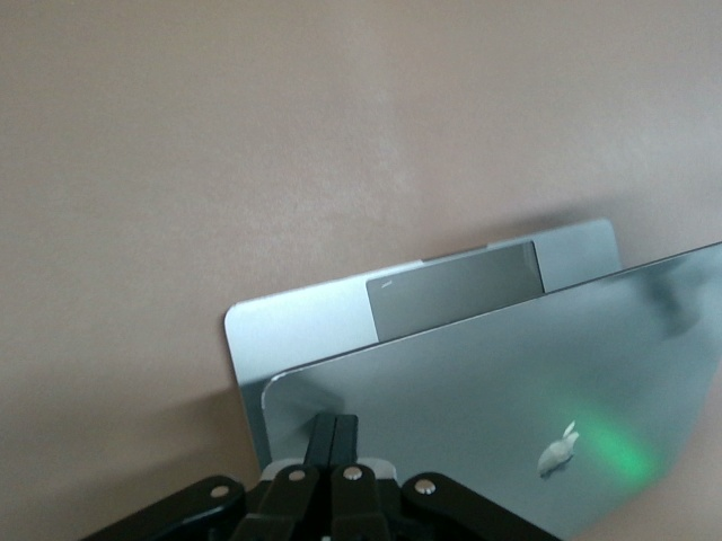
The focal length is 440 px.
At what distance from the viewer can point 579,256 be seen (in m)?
0.334

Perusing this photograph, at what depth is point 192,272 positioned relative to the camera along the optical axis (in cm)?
23.3

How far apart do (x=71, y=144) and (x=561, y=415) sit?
0.284 meters

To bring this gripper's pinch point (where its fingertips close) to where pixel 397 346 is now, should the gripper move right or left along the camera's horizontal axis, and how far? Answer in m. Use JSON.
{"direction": "right", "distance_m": 0.024}

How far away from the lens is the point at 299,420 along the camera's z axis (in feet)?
0.544

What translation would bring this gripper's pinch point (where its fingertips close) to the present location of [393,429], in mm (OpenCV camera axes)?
(22, 2, 16)

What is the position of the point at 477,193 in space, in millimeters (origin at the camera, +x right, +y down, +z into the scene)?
(80, -58, 308)

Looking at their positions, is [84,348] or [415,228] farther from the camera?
[415,228]

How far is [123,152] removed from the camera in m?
0.225

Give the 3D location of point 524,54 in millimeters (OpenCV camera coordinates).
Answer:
(123, -171, 335)

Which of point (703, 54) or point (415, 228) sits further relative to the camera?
point (703, 54)

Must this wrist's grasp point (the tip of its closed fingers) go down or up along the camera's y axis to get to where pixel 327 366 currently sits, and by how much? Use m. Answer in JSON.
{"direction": "up", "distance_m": 0.027}

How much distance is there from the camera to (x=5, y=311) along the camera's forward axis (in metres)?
0.201

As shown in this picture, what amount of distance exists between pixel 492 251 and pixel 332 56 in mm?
166

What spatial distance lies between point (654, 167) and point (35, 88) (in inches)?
17.78

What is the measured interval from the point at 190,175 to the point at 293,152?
6.1 cm

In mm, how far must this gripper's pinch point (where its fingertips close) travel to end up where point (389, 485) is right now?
48

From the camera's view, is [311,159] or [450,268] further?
[450,268]

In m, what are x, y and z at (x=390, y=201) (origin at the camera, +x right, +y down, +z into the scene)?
(0.017, -0.048, 0.282)

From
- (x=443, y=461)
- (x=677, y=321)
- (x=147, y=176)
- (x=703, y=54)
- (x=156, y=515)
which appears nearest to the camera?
(x=156, y=515)

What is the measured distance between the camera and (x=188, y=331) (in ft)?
0.755

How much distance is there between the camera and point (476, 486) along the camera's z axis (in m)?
0.206

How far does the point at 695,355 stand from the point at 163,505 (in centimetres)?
31.0

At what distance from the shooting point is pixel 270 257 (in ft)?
0.819

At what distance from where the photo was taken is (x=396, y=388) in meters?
0.180

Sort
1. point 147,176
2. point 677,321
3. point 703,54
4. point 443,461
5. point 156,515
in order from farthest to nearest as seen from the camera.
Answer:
1. point 703,54
2. point 677,321
3. point 147,176
4. point 443,461
5. point 156,515

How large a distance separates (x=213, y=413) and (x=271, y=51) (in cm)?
21.0
